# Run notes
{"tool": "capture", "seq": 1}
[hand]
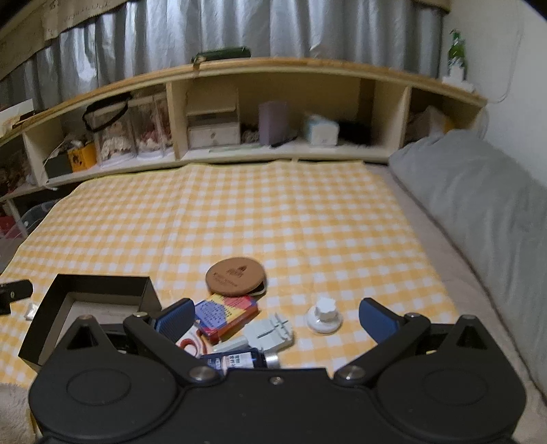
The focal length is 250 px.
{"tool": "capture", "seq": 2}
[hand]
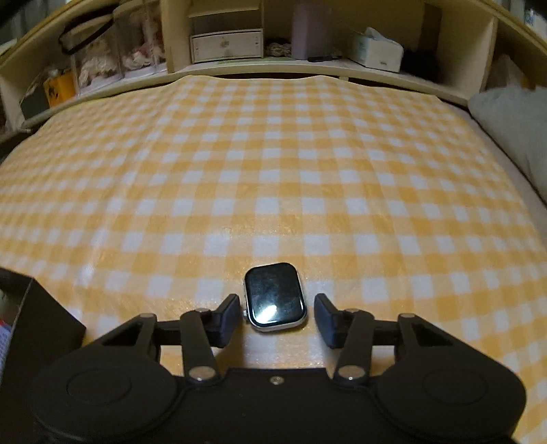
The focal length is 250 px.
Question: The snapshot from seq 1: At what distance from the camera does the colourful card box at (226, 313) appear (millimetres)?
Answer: ~340 mm

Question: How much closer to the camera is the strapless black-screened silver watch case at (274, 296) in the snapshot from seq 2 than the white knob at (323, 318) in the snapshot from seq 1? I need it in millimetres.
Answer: 172 mm

